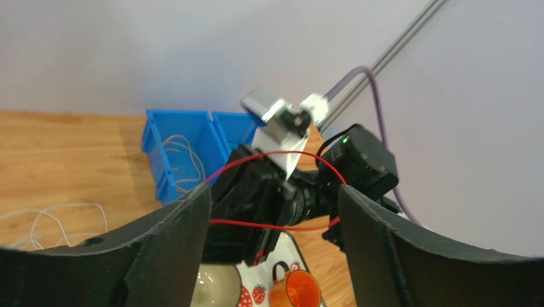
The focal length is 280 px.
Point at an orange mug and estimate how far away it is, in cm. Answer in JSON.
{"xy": [295, 292], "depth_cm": 60.4}
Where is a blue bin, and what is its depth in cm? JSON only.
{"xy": [168, 123], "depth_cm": 66.9}
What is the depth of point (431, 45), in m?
0.860
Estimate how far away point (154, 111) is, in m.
0.627
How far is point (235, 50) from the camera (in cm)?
69.4
